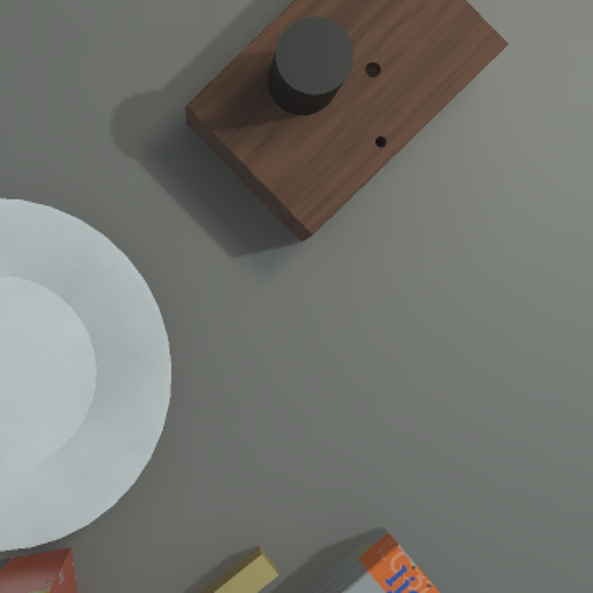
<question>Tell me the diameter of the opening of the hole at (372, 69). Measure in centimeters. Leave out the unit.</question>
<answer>0.6</answer>
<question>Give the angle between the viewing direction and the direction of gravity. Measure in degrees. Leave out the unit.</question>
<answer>6</answer>
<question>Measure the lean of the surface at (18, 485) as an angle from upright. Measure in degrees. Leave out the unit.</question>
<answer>63</answer>
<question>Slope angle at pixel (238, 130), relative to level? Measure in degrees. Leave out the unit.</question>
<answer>0</answer>
